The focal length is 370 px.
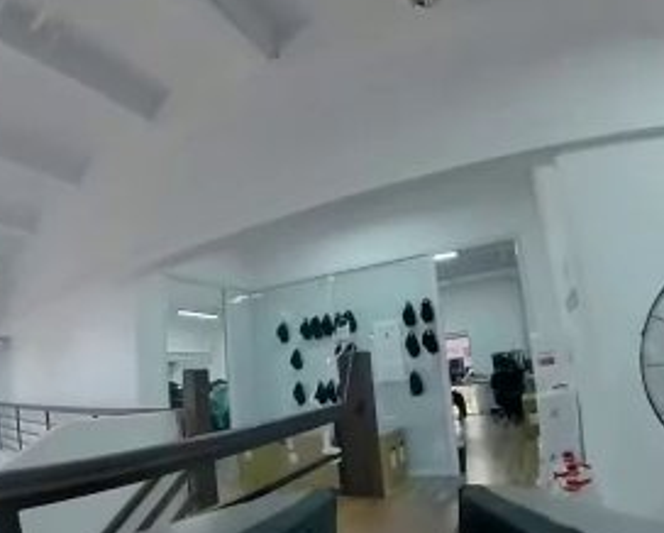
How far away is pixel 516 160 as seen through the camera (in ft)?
5.571

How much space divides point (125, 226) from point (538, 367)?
12.164 ft

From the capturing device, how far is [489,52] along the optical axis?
186.1 centimetres

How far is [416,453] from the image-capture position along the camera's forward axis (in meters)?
3.414

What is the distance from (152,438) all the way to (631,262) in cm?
300.6

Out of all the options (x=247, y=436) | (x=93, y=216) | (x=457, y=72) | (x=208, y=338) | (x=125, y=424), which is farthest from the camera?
(x=208, y=338)

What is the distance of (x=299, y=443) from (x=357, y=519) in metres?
2.974

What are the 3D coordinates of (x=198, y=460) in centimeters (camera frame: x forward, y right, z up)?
(95.9, -39.4, -53.9)

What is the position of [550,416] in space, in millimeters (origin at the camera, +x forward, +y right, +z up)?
(2174, 1524, -1050)

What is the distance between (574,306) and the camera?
1.854 m

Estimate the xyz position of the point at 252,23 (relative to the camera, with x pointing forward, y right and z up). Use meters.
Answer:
(2.442, -0.598, 1.716)

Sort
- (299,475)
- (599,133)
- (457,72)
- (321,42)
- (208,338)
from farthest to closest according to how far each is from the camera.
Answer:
1. (208,338)
2. (321,42)
3. (457,72)
4. (599,133)
5. (299,475)

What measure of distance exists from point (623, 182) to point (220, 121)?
2.755 metres

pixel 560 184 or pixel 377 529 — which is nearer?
pixel 377 529

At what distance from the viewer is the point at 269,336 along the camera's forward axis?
15.240 ft

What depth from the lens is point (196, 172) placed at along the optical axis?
288.3cm

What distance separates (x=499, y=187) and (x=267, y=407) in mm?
3736

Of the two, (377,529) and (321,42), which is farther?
(321,42)

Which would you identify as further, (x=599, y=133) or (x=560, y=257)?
(x=560, y=257)

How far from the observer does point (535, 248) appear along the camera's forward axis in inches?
127.45

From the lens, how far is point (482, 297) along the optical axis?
6249 millimetres

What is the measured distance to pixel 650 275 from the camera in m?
1.258

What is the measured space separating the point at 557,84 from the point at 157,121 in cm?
334.2
